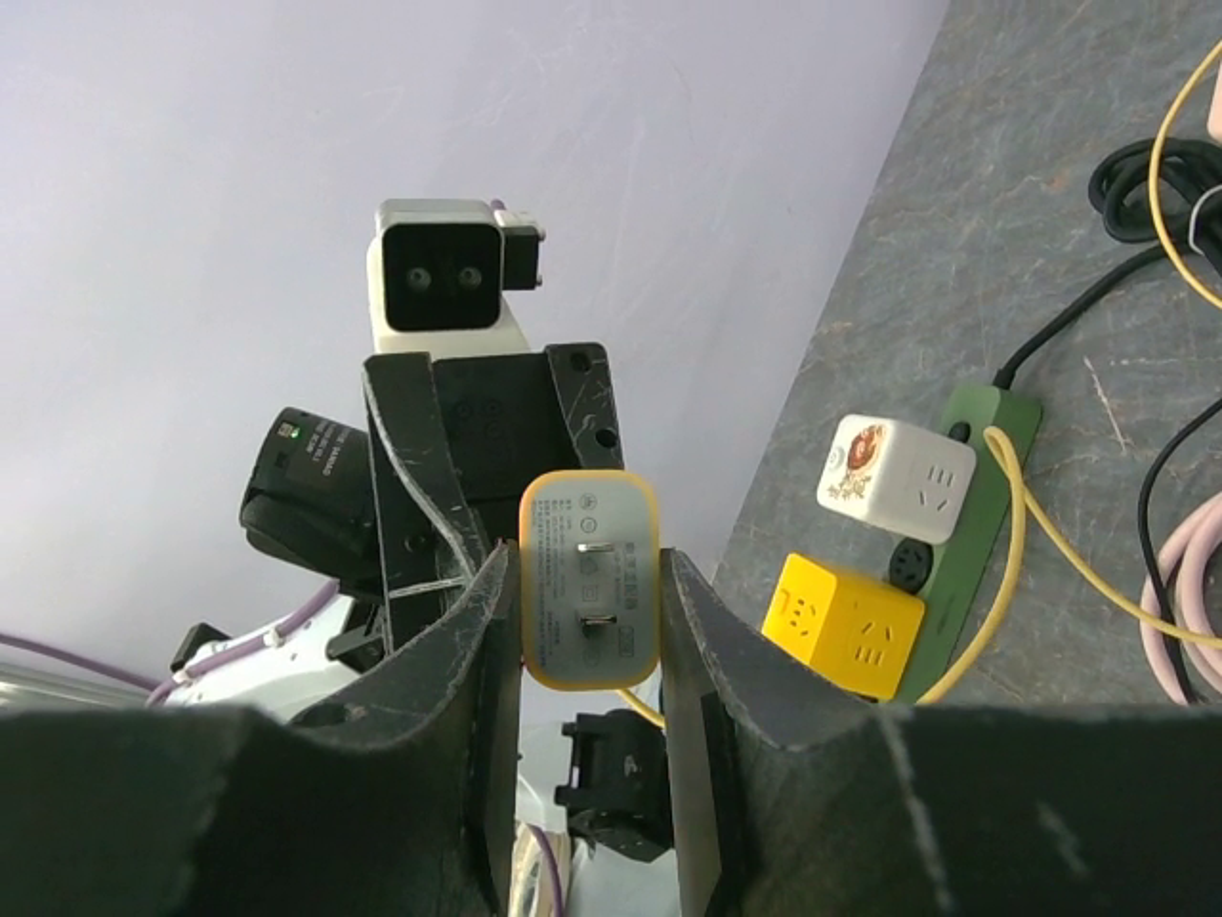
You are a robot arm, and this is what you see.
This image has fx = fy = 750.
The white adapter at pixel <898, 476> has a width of 7.5cm.
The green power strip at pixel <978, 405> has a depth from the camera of 42.1cm.
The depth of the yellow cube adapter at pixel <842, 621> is 39.9cm.
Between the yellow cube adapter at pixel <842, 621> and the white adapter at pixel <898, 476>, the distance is 8.3cm.
